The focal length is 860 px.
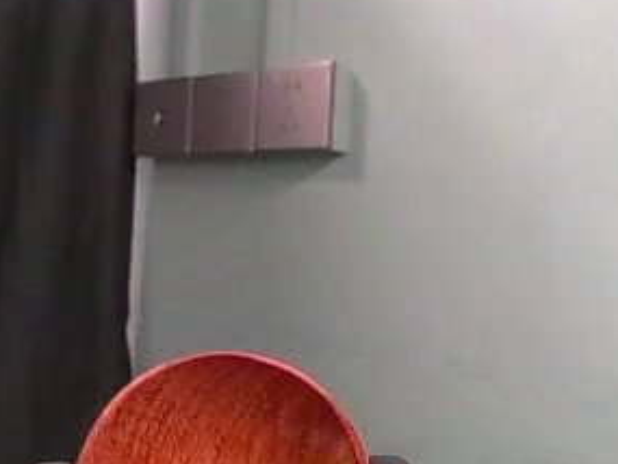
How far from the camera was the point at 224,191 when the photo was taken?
928 millimetres

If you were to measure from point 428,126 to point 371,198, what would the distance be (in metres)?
0.09

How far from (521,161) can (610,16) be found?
0.446ft

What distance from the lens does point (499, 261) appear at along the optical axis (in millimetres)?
772

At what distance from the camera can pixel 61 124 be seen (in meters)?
0.92

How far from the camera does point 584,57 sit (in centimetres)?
74.1

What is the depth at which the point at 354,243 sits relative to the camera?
846 mm

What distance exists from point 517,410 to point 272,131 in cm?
33.2

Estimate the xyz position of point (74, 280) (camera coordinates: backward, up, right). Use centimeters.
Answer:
(-93.4, -5.5, -26.2)

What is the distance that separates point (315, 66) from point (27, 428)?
500 mm

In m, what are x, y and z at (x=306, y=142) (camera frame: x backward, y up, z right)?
(-0.823, 0.086, -0.004)

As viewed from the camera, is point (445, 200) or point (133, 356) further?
point (133, 356)

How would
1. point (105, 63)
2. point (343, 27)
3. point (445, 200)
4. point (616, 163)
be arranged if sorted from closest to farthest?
point (616, 163) → point (445, 200) → point (343, 27) → point (105, 63)

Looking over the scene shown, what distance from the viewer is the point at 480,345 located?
77.9 centimetres

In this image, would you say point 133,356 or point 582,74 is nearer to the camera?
point 582,74

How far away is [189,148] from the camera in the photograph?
90.1 cm

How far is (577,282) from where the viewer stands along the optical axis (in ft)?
2.43

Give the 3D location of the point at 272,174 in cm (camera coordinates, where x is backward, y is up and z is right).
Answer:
(-89.6, 6.1, -4.0)

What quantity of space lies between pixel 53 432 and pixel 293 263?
0.33 m

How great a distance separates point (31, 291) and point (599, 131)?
0.58 metres

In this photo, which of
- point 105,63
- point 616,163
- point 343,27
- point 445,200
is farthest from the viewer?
point 105,63

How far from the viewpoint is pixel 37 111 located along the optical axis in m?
0.91

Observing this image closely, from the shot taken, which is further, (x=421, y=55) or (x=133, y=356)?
(x=133, y=356)
